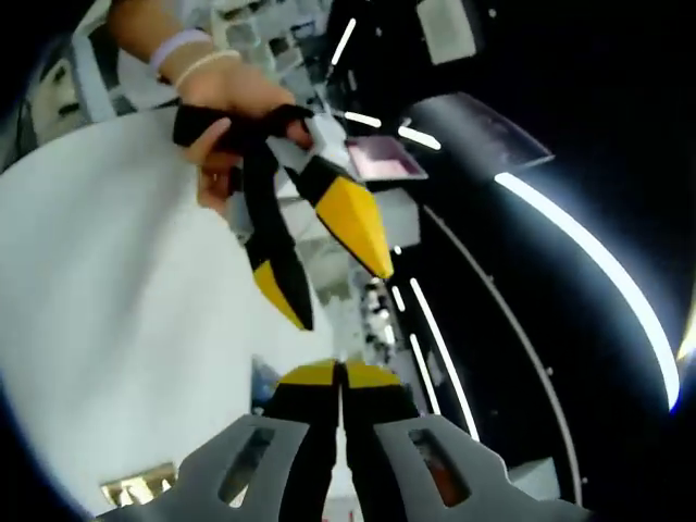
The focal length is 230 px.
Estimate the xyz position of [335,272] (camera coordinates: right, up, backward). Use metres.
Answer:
(-0.148, -0.182, -3.471)

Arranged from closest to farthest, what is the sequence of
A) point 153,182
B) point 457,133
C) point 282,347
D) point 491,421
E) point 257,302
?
1. point 153,182
2. point 257,302
3. point 282,347
4. point 457,133
5. point 491,421

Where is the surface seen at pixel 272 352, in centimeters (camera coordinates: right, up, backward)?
(-10.0, -12.8, -28.9)

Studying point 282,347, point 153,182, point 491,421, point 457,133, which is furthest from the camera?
point 491,421

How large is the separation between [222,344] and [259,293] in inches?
4.89

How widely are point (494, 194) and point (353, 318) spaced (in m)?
2.44

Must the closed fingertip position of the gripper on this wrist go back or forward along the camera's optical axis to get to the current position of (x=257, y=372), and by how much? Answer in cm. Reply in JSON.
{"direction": "forward", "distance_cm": 10.2}

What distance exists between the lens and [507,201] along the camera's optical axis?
2.20 m

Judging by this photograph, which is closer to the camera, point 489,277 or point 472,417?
point 489,277

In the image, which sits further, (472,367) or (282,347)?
(472,367)

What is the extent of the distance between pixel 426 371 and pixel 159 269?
5.65 meters

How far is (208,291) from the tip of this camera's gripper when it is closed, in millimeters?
155

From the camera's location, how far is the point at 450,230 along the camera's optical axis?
3.73 m

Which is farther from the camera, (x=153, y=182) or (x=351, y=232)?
(x=153, y=182)

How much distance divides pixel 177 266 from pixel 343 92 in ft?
18.15

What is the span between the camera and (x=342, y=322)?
2.90 metres

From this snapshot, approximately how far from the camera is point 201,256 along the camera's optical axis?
19.0 cm

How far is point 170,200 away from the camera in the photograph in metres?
0.15

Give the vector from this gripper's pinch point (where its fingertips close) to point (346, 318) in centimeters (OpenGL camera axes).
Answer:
(0.2, -69.5, -281.1)

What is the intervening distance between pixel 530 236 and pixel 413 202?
2.79m

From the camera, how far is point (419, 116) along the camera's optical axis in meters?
0.78

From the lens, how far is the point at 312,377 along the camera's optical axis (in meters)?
0.09

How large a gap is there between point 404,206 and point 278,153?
4.49 metres

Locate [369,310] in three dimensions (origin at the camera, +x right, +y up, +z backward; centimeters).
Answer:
(53.9, -113.4, -512.3)

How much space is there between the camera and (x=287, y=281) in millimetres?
129

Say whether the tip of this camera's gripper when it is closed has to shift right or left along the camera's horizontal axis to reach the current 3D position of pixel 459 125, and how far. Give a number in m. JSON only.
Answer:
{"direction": "right", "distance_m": 0.412}

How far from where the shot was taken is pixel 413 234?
4.71m
